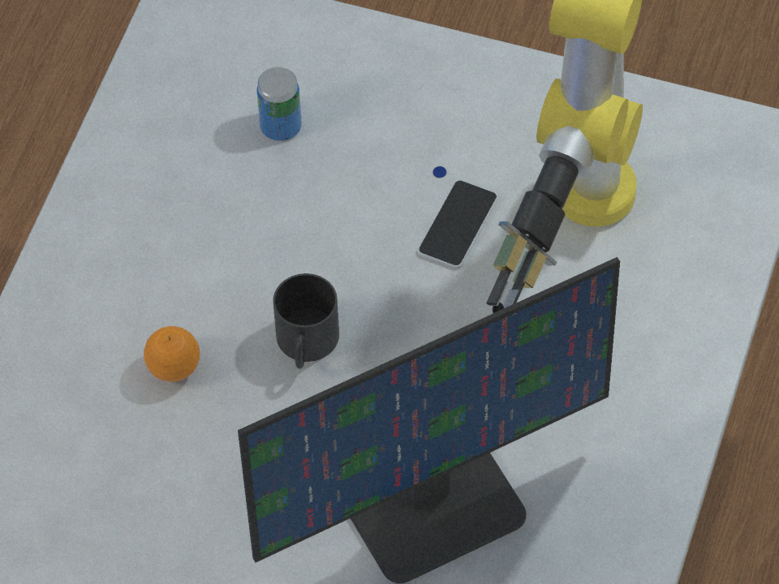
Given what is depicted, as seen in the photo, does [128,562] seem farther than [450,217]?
No

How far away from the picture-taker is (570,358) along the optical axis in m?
3.957

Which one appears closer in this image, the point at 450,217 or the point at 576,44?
the point at 576,44

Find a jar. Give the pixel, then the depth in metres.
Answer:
(279, 104), 4.386 metres

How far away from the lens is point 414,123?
4478 millimetres

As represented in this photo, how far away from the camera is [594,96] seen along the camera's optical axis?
3.973 metres

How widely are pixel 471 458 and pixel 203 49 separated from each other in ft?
2.928

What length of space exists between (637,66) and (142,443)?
167.0cm

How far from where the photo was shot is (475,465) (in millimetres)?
4136

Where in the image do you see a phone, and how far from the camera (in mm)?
(458, 224), 4365 mm

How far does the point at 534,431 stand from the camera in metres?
4.071

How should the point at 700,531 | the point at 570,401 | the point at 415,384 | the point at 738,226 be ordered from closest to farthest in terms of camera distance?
the point at 415,384, the point at 570,401, the point at 738,226, the point at 700,531

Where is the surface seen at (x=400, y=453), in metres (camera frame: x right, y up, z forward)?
(0.015, -0.215, 3.928)

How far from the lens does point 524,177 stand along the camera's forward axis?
174.00 inches

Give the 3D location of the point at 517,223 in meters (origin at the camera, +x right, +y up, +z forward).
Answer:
(0.171, 0.092, 3.946)

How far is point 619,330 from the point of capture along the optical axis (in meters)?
4.267

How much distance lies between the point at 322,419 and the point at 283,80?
795 millimetres

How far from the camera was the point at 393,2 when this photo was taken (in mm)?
5588

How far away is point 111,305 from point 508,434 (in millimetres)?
652
